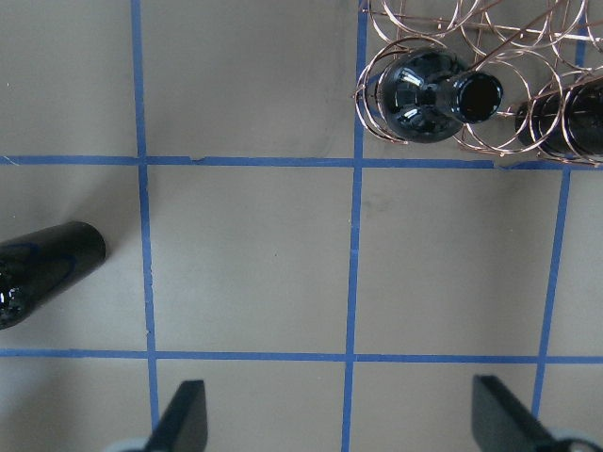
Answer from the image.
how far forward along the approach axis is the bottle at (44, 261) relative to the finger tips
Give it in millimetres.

Approximately 241 millimetres

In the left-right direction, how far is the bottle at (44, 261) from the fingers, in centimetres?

Left 25.0 centimetres

